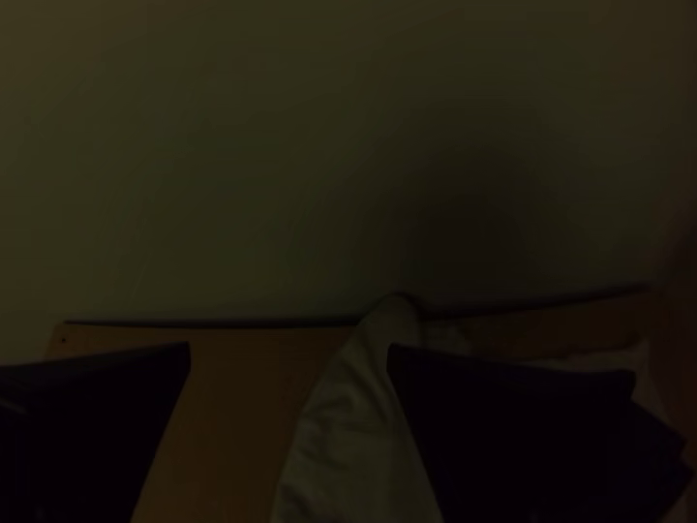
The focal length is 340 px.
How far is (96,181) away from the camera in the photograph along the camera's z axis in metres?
0.231

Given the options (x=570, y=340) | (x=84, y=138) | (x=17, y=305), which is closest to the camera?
(x=84, y=138)

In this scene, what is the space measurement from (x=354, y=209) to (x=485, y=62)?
0.619 ft

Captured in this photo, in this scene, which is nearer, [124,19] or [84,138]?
[124,19]

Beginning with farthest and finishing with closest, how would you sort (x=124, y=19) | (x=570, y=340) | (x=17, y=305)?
(x=570, y=340)
(x=17, y=305)
(x=124, y=19)

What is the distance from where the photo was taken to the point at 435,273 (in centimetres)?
40.0

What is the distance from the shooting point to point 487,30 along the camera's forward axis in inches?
8.50

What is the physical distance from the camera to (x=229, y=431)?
27.8 centimetres

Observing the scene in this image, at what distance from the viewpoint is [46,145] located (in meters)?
0.191

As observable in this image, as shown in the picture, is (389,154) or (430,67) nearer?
(430,67)

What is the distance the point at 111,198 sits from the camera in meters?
0.246

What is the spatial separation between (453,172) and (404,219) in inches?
2.74

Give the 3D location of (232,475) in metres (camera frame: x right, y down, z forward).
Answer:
(-0.096, 0.196, 0.245)

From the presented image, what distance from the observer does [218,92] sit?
0.706 feet

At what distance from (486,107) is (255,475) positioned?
0.394 m

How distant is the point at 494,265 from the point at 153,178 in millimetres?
403

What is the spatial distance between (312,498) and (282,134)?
31.4 cm

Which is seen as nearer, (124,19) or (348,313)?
(124,19)

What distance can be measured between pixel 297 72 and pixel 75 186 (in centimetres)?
22.5

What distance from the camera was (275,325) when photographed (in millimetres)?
406

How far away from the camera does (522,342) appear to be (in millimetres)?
401

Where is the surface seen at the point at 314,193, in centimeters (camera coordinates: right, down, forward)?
(-3.0, -6.1, 29.5)

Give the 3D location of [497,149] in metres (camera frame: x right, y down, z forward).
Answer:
(0.152, -0.110, 0.299)
